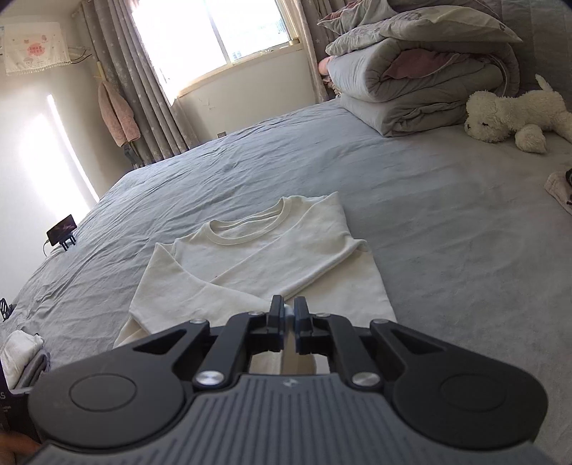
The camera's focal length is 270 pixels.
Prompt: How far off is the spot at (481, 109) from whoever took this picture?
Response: 15.1 in

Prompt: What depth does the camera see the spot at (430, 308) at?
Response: 8.3 in

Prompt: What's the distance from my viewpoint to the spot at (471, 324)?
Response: 7.0 in

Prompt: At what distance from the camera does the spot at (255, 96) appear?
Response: 85.4 in

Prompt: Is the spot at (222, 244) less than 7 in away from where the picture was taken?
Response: nope

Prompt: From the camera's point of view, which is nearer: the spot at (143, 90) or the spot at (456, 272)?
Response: the spot at (456, 272)

